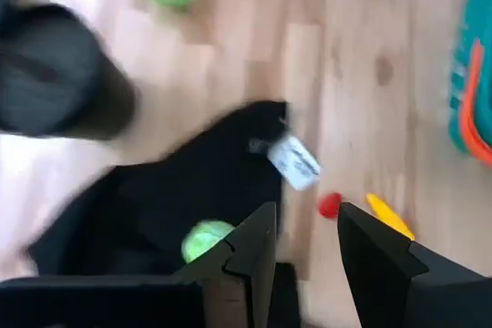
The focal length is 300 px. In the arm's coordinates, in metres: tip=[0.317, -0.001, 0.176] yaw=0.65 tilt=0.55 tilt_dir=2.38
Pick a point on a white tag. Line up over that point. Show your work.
White tag: pixel (294, 162)
Spot straight below the gripper: (314, 221)
Error right in the image ~ -0.020 m
Error up in the image ~ 0.062 m
Image right, in the arm's axes = (cos(yaw), sin(yaw)) = (cos(0.65), sin(0.65)) = (0.796, 0.605)
Image up, in the arm's axes = (-sin(yaw), cos(yaw)) = (-0.605, 0.796)
Move = error right * image right + error up * image up = -0.020 * (0.796, 0.605) + 0.062 * (-0.605, 0.796) = (-0.053, 0.037) m
Goal = tip + move = (0.317, -0.001) + (-0.053, 0.037) = (0.264, 0.036) m
Distance to move = sqrt((-0.053)**2 + 0.037**2) = 0.065 m
Lined up to begin with (within 0.02 m)? 0.065 >= 0.02, so no
